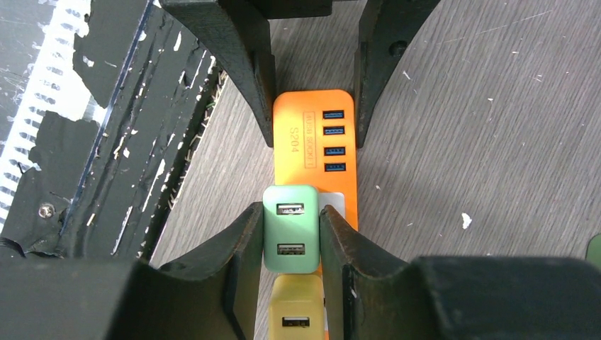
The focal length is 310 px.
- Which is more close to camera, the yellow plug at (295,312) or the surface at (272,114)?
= yellow plug at (295,312)
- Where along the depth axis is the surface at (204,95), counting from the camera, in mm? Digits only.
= 218
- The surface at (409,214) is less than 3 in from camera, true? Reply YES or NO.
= NO
